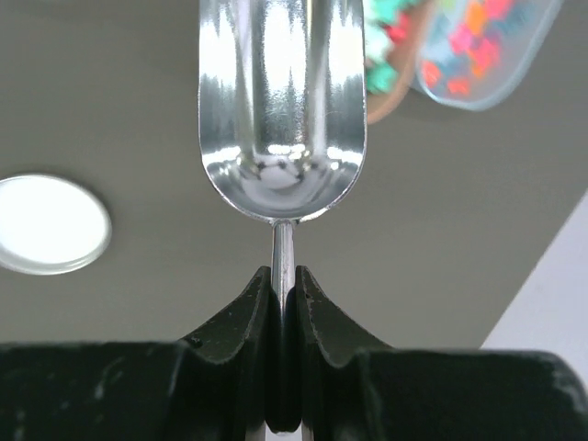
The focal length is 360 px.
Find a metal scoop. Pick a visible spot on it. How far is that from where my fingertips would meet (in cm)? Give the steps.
Where the fingertips would meet: pixel (284, 272), depth ≈ 14.9 cm
Metal scoop: pixel (282, 91), depth ≈ 11.0 cm
Forward = object depth - fingertip depth = 11.0 - 14.9 = -3.9 cm
Right of the fingertips ≈ 0.0 cm
Down from the fingertips ≈ -6.0 cm
Distance = √(forward² + right² + down²) = √((-3.9)² + 0.0² + (-6.0)²) = 7.2 cm
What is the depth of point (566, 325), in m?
0.516
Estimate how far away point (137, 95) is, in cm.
23.9
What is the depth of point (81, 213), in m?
0.267
